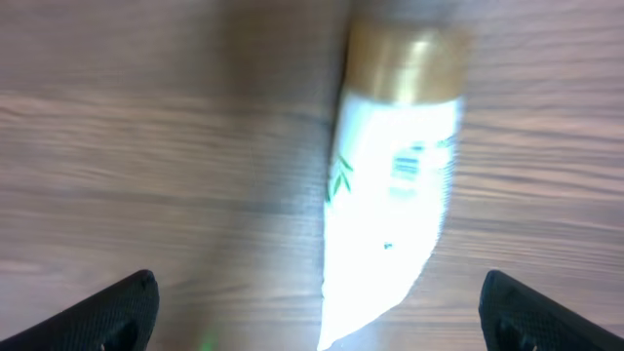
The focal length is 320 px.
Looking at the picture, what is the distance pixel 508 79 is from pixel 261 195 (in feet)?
0.513

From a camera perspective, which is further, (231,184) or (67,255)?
(67,255)

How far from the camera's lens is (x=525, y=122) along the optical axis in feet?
0.547

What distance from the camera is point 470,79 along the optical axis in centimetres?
15.8

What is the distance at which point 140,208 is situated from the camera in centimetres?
23.3

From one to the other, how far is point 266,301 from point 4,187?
0.729 feet

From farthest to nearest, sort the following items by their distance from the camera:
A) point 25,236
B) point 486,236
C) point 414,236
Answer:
point 25,236, point 486,236, point 414,236

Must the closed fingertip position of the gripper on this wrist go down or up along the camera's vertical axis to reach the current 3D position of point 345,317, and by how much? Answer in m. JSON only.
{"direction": "down", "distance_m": 0.059}

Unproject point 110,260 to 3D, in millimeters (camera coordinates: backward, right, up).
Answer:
(-273, -176, -73)

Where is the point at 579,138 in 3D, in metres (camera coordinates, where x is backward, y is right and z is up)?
(-0.168, 0.143, 0.020)

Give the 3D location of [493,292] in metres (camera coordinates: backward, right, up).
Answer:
(-0.086, 0.050, -0.032)

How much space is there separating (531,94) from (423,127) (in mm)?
73

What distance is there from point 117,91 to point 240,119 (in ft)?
0.240

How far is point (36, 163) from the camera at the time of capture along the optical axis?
0.721 feet

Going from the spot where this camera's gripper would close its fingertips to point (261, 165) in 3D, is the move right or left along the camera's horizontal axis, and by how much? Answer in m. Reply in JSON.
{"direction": "left", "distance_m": 0.032}

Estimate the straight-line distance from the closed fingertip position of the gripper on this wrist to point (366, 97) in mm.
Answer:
79

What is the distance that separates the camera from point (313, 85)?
0.552 feet

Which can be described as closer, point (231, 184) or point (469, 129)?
point (469, 129)

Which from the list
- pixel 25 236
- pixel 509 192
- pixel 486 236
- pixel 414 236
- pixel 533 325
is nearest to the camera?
pixel 533 325

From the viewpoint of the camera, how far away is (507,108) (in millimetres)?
164

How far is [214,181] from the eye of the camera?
0.212 metres

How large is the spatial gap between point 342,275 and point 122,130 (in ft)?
0.537

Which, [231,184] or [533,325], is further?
[231,184]

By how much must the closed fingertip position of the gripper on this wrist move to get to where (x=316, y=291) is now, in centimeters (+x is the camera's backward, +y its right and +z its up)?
(-17.2, 0.3, -6.3)

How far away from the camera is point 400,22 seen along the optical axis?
14.7cm

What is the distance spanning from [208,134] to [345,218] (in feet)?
0.320

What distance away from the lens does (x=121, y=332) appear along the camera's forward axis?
0.081 m
